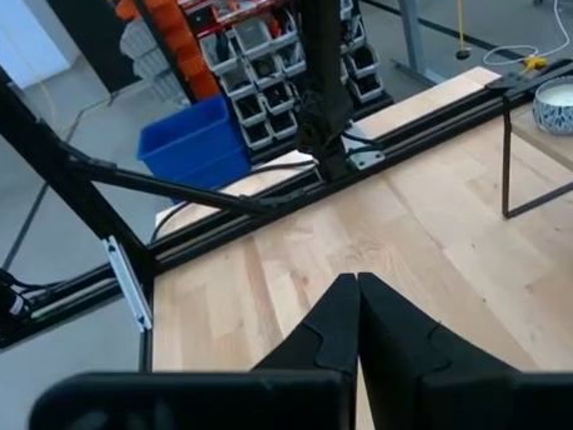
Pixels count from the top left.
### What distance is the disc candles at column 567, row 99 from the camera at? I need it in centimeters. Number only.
36

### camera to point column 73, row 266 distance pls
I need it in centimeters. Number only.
235

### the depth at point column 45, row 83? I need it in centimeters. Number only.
473

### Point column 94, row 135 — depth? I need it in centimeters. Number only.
382

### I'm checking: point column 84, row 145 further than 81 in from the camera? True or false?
true

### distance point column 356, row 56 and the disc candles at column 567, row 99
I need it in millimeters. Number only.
2050

